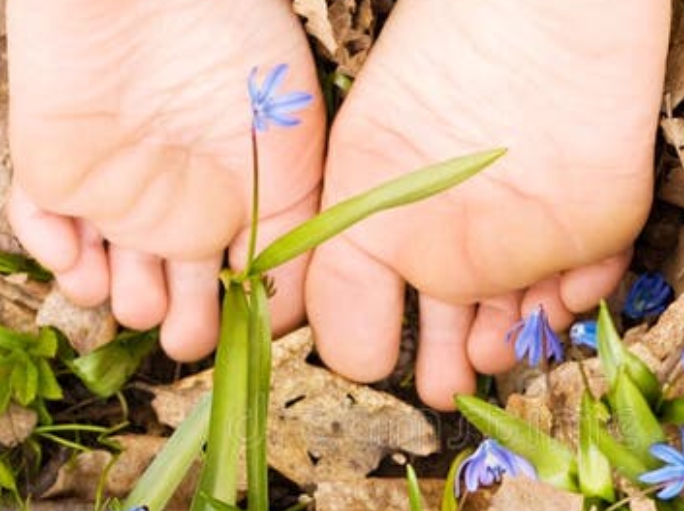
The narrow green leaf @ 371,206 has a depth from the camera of 56.1 cm.
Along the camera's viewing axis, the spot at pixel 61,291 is 65.5 cm out.
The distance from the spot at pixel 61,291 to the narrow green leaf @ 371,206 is 12.9 cm.
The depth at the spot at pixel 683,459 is 51.7 cm.
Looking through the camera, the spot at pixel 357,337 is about 63.1 cm away.
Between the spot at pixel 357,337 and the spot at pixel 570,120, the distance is 8.1 cm.
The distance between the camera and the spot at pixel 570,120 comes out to 60.4 cm.
